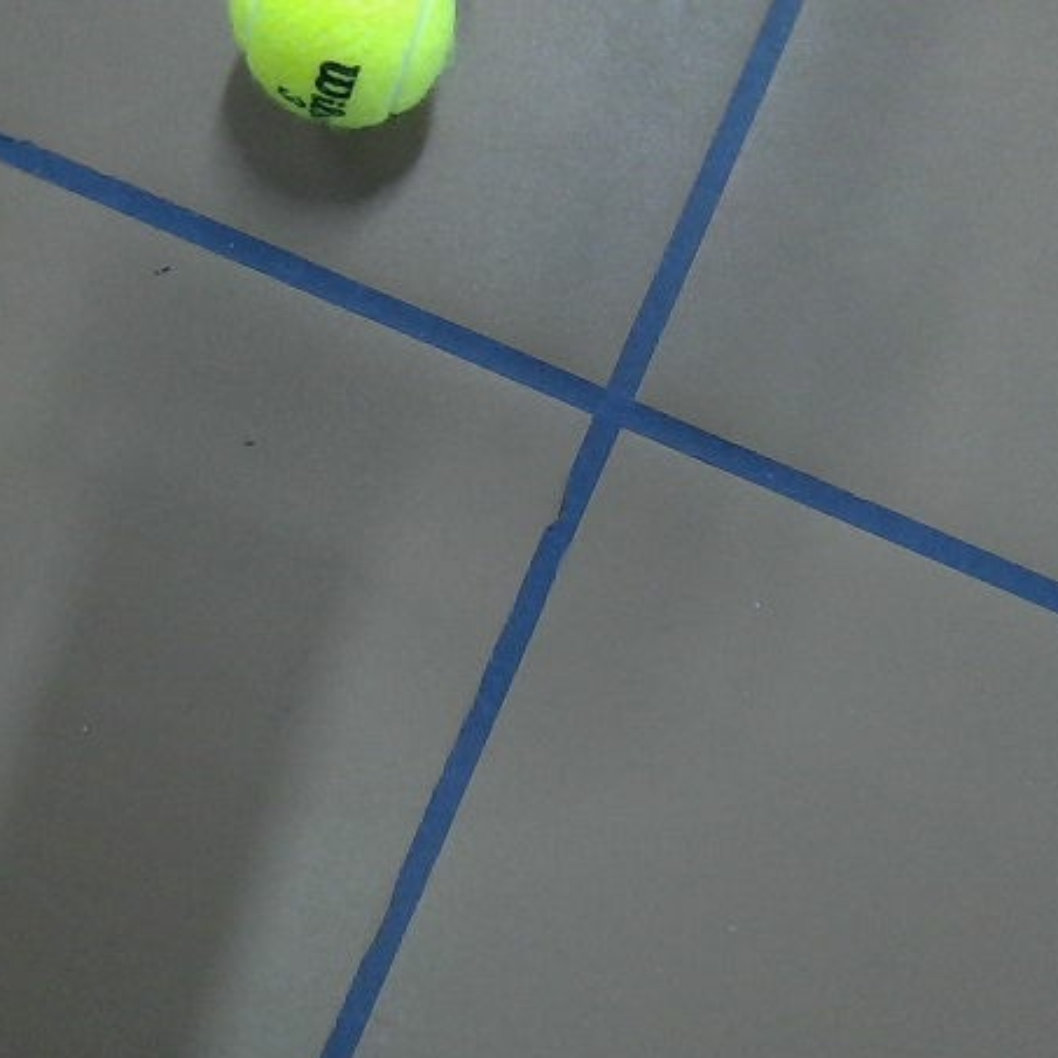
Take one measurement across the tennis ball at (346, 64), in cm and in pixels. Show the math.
Actual span ≈ 5.9 cm
Edge pixels: (248, 64), (444, 64)
Span in pixels = 444 - 248 = 196 px
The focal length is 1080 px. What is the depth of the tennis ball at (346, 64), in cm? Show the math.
Distance from the camera = focal length · actual span / span in pixels = 1080 · 5.9 / 196 = 32.5 cm
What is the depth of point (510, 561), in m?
0.370
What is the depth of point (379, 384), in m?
0.368
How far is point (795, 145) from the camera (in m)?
0.370
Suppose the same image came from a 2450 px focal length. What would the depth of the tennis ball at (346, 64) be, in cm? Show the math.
Distance from the camera = focal length · actual span / span in pixels = 2450 · 5.9 / 196 = 73.8 cm
